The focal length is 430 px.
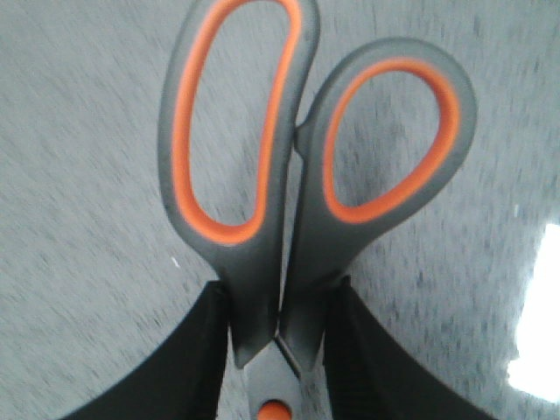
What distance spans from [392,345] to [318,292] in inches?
1.15

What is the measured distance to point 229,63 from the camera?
27.7 centimetres

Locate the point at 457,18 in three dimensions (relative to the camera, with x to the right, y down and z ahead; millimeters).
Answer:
(95, -93, 234)

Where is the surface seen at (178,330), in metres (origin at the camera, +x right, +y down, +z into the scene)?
(-0.020, 0.027, 0.085)

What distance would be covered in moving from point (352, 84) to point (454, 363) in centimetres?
16.4

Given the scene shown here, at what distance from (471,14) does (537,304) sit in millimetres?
150

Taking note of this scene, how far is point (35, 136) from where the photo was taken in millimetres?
321

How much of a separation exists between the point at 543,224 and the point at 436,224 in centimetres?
4.7

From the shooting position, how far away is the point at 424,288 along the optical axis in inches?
8.52

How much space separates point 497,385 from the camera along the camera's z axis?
0.656 feet

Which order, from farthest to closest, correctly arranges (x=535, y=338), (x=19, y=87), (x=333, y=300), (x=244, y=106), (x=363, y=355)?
(x=19, y=87) → (x=244, y=106) → (x=535, y=338) → (x=333, y=300) → (x=363, y=355)

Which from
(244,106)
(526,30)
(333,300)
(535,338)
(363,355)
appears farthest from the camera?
(244,106)

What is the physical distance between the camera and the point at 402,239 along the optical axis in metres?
0.224

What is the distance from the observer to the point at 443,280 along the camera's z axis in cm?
21.4

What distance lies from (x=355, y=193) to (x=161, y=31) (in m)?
0.177

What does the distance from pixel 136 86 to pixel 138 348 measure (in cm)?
17.2

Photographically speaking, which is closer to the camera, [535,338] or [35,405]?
[535,338]

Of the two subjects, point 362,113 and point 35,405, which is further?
point 35,405

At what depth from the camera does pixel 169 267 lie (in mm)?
267

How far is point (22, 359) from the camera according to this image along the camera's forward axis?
0.292 meters

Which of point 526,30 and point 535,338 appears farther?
point 526,30

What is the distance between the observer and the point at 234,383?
24.1 centimetres

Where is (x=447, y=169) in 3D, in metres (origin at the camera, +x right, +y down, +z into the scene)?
(0.041, -0.006, 0.107)
